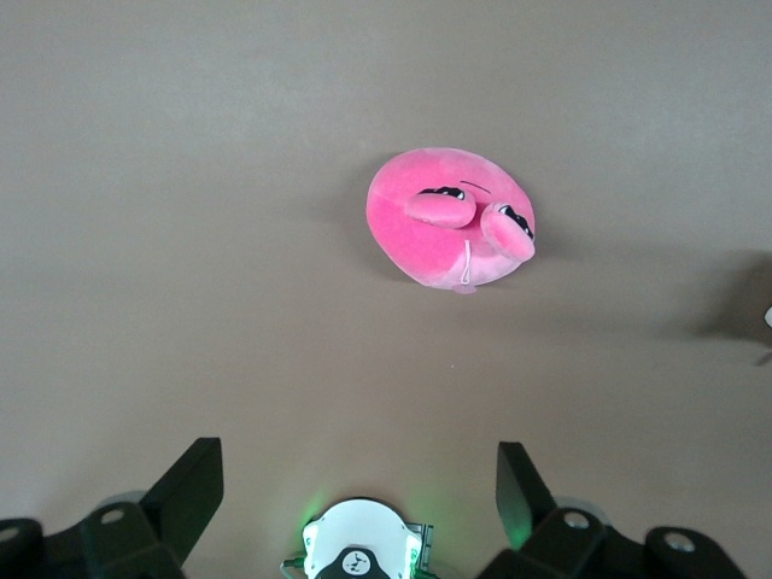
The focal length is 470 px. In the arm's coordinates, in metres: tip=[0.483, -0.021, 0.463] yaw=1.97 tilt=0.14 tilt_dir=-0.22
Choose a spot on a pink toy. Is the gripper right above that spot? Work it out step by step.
Pink toy: at (449, 216)
Going straight down, the gripper lands at: (410, 271)
Offset right in the picture: about 0.042 m
Offset up in the picture: about 0.078 m
Picture right, in the arm's axes = (cos(yaw), sin(yaw)) = (cos(1.97), sin(1.97)) = (-0.389, 0.921)
Picture up, in the arm's axes = (-sin(yaw), cos(yaw)) = (-0.921, -0.389)
Move = offset right * picture right + offset up * picture up = 0.042 * (-0.389, 0.921) + 0.078 * (-0.921, -0.389) = (-0.088, 0.008) m
New position = tip + move = (0.483, -0.021) + (-0.088, 0.008) = (0.395, -0.013) m
Distance to move = sqrt((-0.088)^2 + 0.008^2) = 0.088 m
Lined up (within 0.02 m)? 0.088 >= 0.02, so no
